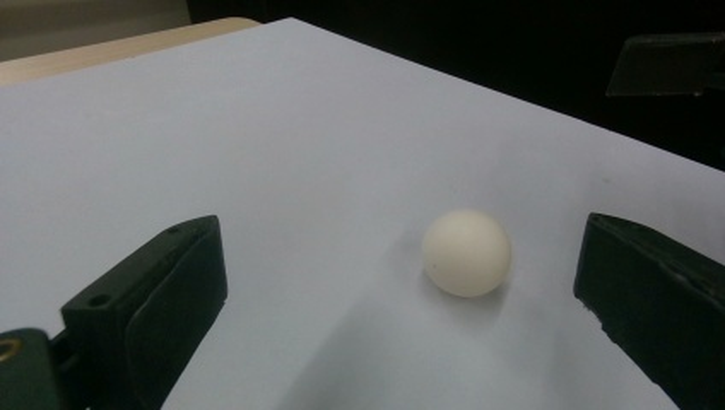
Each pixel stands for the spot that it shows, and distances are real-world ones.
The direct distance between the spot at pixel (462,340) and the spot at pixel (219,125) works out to 21.1 cm.
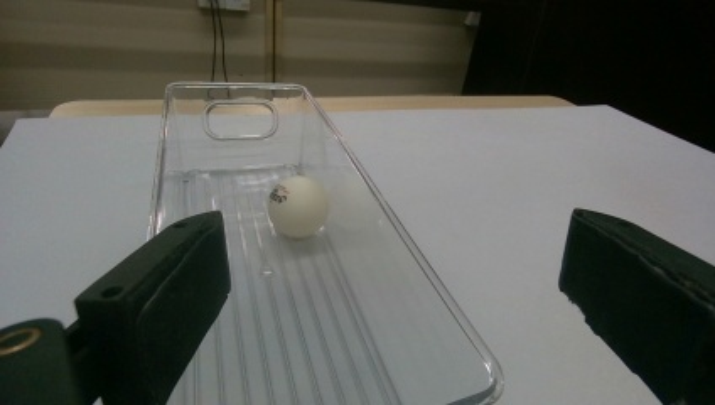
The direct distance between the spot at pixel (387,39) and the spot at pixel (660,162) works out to 130.4 cm.
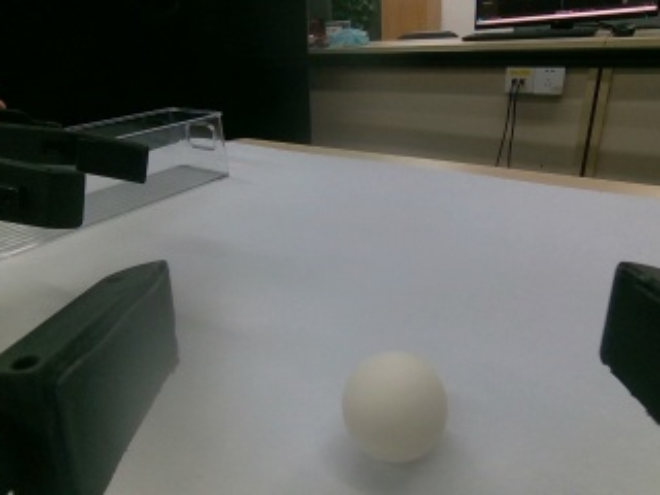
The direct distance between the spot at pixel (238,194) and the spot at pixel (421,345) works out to 29.5 cm.
